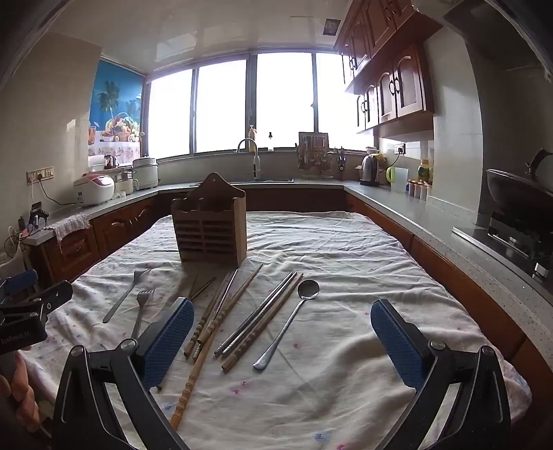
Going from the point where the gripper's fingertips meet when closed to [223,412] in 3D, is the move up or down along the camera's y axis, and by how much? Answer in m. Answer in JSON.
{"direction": "down", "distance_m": 0.125}

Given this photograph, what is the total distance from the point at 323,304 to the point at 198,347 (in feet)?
0.618

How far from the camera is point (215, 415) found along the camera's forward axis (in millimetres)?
137

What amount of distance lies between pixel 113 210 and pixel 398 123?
189.7 centimetres

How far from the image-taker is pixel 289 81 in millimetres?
1795

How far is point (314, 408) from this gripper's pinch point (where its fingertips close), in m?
0.126

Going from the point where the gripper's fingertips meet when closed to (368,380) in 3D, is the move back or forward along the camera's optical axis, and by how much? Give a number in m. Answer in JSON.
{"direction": "forward", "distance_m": 0.040}

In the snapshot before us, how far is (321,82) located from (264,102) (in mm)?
651

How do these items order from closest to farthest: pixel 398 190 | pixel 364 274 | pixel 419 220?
pixel 364 274, pixel 419 220, pixel 398 190

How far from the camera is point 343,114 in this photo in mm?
1872

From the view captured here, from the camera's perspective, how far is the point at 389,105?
1.056m

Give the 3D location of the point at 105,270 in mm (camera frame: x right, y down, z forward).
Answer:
(-417, 78, 376)

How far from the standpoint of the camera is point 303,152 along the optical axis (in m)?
1.690

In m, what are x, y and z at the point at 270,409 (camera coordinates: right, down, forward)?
(-0.010, 0.158, 0.149)

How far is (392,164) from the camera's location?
4.924 feet

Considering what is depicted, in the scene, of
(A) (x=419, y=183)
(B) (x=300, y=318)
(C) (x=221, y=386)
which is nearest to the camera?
(C) (x=221, y=386)

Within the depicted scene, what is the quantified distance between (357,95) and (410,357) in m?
2.255

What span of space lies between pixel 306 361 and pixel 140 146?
2736mm

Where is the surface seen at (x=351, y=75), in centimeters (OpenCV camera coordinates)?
(59.3, -135.6, 133.3)

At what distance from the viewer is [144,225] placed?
52.19 inches

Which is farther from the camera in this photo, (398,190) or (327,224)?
(398,190)

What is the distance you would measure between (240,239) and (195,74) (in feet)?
8.076

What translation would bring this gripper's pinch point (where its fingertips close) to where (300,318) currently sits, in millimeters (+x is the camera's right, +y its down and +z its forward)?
(25, 75, 148)

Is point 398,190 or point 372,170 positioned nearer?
point 398,190

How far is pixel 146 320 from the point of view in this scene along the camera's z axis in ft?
0.831

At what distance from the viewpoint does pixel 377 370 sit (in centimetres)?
17.8

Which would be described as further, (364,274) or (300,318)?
(364,274)
